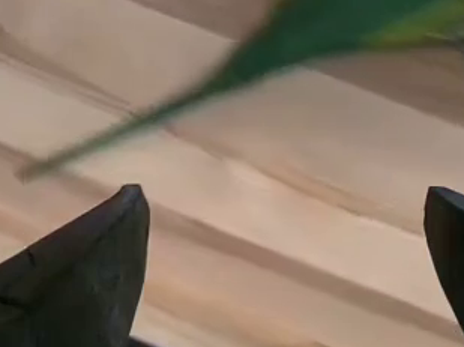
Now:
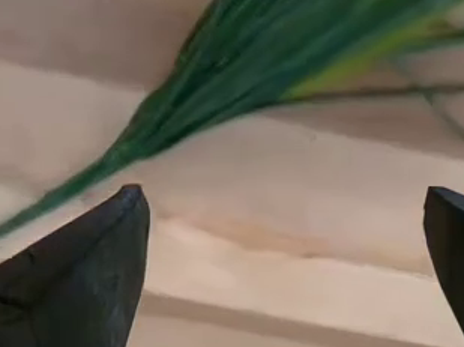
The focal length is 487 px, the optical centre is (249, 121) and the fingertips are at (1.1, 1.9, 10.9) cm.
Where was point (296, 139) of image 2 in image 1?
[357, 100]
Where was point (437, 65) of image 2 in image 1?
out of view
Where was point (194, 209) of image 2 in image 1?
[258, 151]
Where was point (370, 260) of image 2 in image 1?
[403, 225]
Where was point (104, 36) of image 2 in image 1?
out of view
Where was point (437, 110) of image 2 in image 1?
out of view
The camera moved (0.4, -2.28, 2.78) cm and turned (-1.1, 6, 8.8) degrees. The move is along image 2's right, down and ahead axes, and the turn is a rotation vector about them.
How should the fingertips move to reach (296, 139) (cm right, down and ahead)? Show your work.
In image 1: (357, 100)
Lens distortion: small
Without the rotation = (357, 100) rotated by (1.1, -6, -8.8) degrees = (300, 79)
Disparity in y = 79 - 139 = -60 px
Pixels from centre = 79 - 121 = -42 px
Depth = (focal length · move down - pixels from centre · move ahead) / disparity = (487 · (-2.28) - (-42) · 2.78) / (-60) = (-1110.36 - (-116.76)) / (-60) = -993.6 / (-60) = 16.6 cm
Right of the camera = (x - centre x) · depth / focal length = (296 - 249) · 16.6 / 487 = 1.6 cm
Down from the camera = (y - centre y) · depth / focal length = (139 - 121) · 16.6 / 487 = 0.6 cm
Offset = (right, down, depth) - fingertips = (1.6, 0.6, 16.6) - (1.1, 1.9, 10.9) = (0.5, -1.3, 5.7) cm
Between the fingers? no
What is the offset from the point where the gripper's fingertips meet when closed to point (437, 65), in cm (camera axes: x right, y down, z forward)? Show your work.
In image 1: out of view, so can't triangulate
Depth by eye ≈ 14.9 cm
Right of the camera = (x - centre x) · depth / focal length = (437 - 249) · 14.9 / 487 = 5.8 cm
Down from the camera = (y - centre y) · depth / focal length = (65 - 121) · 14.9 / 487 = -1.7 cm
Offset = (right, down, depth) - fingertips = (5.8, -1.7, 14.9) - (1.1, 1.9, 10.9) = (4.7, -3.6, 4.0) cm
Between the fingers? no
